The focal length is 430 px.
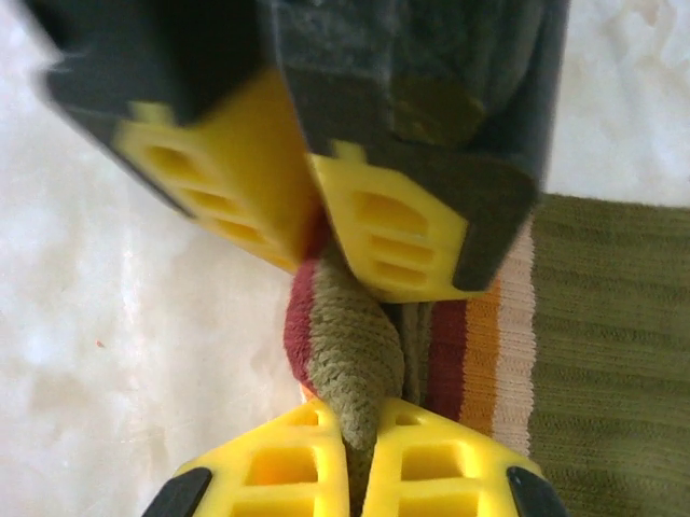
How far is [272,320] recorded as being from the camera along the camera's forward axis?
0.386 feet

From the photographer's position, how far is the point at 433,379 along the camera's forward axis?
4.61 inches

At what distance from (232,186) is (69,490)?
0.096 meters

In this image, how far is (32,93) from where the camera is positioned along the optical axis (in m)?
0.125

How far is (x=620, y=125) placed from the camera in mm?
137

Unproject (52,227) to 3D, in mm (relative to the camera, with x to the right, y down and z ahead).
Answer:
(-83, -10, 118)

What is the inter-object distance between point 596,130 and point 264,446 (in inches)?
5.40

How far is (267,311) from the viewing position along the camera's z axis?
11.8cm

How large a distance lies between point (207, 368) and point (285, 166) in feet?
0.212

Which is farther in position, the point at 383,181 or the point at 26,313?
the point at 26,313

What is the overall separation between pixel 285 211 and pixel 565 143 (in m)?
0.102

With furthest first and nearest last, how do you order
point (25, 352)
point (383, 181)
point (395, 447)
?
point (25, 352)
point (395, 447)
point (383, 181)

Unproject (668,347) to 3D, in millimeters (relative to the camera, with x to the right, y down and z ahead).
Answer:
(96, 25, 124)

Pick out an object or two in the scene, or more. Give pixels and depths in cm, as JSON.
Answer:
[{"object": "olive sock", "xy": [350, 344], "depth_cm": 8.5}]

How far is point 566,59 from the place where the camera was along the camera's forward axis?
0.462ft

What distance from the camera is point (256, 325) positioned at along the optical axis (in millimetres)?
117

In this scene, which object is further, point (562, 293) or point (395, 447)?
point (562, 293)

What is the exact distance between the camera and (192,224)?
0.398 feet
